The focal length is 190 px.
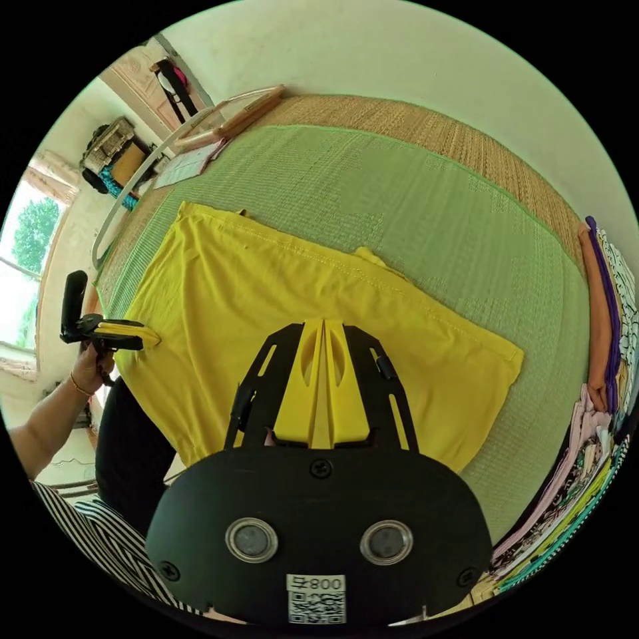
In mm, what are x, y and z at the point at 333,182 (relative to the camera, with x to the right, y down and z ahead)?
(18, -297, 328)

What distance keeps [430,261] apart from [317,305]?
201 millimetres

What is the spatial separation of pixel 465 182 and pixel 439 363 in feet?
1.33

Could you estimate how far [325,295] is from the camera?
282 millimetres

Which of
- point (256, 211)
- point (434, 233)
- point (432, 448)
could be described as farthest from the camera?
point (256, 211)

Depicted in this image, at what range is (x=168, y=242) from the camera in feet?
1.29

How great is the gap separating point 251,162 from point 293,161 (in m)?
0.15

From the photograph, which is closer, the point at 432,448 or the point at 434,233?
the point at 432,448

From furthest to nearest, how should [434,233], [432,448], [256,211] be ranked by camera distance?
[256,211] > [434,233] > [432,448]

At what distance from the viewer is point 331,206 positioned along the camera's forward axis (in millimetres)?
321

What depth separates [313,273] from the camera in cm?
29.5

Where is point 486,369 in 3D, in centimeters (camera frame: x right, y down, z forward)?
(24.2, 6.6, 21.6)

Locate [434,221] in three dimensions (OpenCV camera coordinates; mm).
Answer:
(201, -188, 278)

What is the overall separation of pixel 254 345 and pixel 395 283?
24.0 centimetres

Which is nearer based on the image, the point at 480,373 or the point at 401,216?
the point at 480,373

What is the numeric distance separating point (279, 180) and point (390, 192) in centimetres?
25.4

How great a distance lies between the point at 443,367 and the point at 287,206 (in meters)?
0.41

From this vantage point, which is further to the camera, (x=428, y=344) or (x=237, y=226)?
(x=237, y=226)

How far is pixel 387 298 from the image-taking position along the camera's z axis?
259mm

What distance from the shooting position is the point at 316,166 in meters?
0.34

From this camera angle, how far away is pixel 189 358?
0.32 metres

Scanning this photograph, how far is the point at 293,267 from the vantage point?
1.003 feet

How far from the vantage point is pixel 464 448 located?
8.05 inches
